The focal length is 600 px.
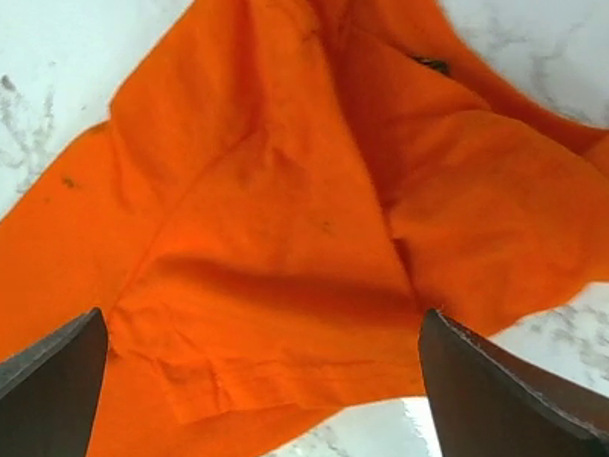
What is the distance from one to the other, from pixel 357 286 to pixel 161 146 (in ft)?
0.376

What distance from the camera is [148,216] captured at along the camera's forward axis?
0.977ft

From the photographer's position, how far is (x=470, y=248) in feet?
0.762

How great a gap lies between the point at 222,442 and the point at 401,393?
0.109 m

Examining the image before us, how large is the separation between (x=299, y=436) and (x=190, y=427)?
64mm

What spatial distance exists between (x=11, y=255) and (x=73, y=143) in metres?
0.096

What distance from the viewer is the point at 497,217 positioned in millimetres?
217

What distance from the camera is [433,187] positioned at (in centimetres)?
22.8

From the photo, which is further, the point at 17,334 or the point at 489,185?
the point at 17,334

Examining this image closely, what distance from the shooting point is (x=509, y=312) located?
0.241 meters

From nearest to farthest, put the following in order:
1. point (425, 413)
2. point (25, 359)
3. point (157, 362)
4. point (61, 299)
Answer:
point (25, 359) → point (425, 413) → point (157, 362) → point (61, 299)

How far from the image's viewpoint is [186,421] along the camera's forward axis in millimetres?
313

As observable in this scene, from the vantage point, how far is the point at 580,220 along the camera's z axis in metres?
0.203

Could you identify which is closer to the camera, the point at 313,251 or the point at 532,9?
the point at 532,9

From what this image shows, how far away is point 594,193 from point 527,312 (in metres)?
0.059

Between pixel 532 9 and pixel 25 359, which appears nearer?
pixel 25 359

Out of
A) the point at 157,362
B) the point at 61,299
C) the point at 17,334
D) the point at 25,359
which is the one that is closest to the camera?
the point at 25,359

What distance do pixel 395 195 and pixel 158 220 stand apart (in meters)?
0.121

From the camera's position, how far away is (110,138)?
0.299 meters

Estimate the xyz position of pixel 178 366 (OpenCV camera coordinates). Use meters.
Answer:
(-0.068, 0.074, 0.314)

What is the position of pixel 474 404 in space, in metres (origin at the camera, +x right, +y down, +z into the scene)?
(0.031, 0.033, 0.111)

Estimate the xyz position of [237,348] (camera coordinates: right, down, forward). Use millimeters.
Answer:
(-33, 59, 288)

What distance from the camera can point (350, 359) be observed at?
0.825 feet
